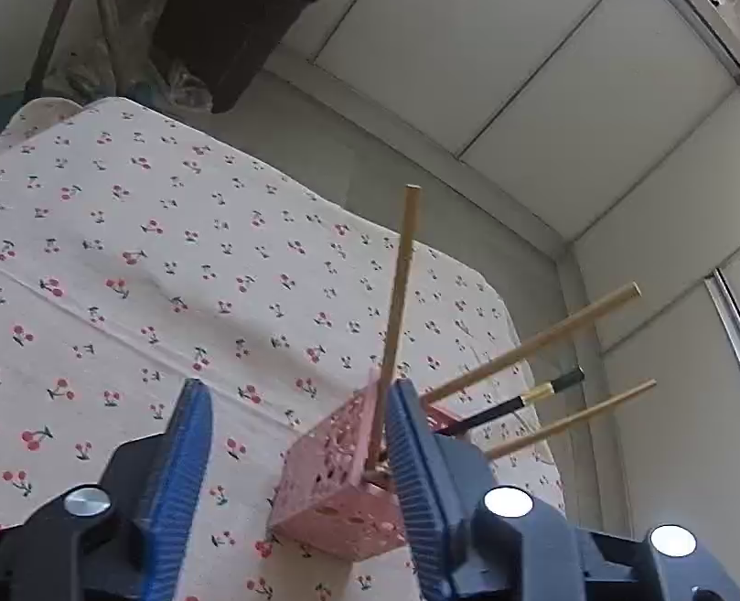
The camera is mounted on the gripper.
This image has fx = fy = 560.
If I'm looking through this camera, how far away is the pink perforated utensil holder located at x=348, y=488?
[A] 27.4 centimetres
[B] 58.9 centimetres
A
If I'm looking through this camera, how far away is the cherry-print tablecloth located at x=47, y=301?
[A] 63.4 centimetres
[B] 250.3 centimetres
[C] 126.0 centimetres
[D] 31.9 centimetres
D
If I'm looking through this camera, how far away is the dark waste bin located at x=232, y=13?
[A] 80.6 centimetres
[B] 114.6 centimetres
[C] 56.7 centimetres
[D] 39.9 centimetres
A
If I'm looking through this camera, how far away is point x=158, y=237?
[A] 71.9 centimetres
[B] 40.3 centimetres
B
If I'm looking through this camera, how far away is point x=236, y=311?
[A] 40.4 centimetres
[B] 19.0 centimetres
[C] 27.7 centimetres
A
If I'm looking through this camera, how far away is point x=696, y=397?
[A] 192.0 centimetres
[B] 90.2 centimetres
B
